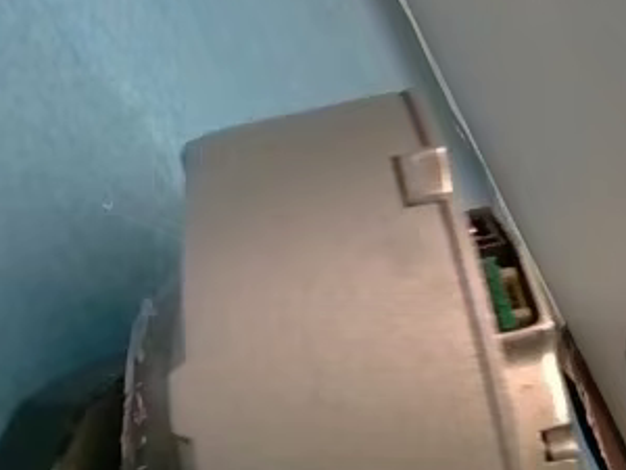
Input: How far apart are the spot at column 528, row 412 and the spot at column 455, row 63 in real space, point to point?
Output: Approx. 48.2 cm.
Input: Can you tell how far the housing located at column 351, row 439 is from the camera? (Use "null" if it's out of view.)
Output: Approx. 7.3 cm.
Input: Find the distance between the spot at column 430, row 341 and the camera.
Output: Approx. 7.8 cm.
